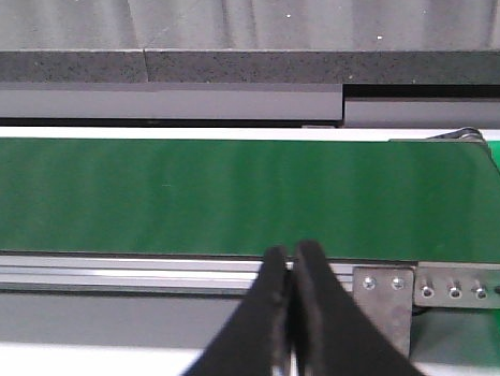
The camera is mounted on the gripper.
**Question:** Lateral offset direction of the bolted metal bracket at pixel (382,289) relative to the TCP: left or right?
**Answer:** Right.

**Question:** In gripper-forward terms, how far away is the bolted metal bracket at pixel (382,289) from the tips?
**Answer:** 15 cm.

